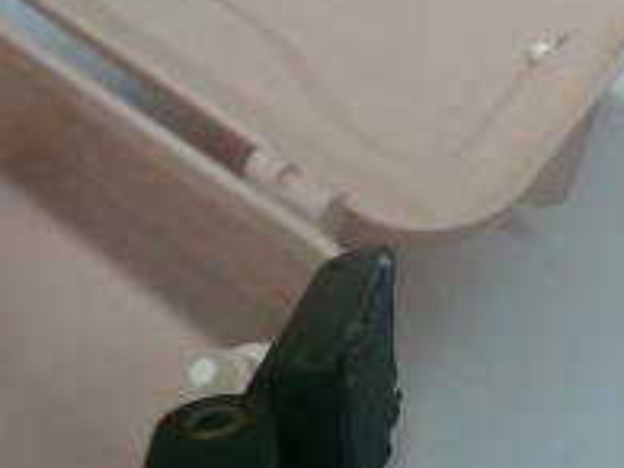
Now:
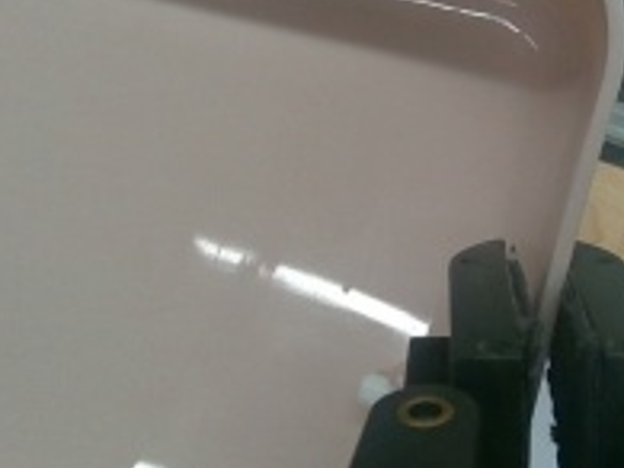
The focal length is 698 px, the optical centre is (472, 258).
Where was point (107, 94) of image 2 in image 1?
out of view
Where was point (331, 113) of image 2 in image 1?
out of view
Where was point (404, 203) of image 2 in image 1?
out of view
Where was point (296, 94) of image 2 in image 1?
out of view
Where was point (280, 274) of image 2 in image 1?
out of view
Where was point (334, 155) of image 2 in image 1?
out of view
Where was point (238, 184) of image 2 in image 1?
out of view
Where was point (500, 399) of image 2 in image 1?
on the gripper
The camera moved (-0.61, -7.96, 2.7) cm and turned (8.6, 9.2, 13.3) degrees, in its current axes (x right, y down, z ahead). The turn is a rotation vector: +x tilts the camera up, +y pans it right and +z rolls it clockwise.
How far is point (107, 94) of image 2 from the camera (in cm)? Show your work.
Same point in image 1: out of view, so can't triangulate
Estimated depth ≈ 17.9 cm
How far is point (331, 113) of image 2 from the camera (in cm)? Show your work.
Same point in image 1: out of view, so can't triangulate
Estimated depth ≈ 17.3 cm
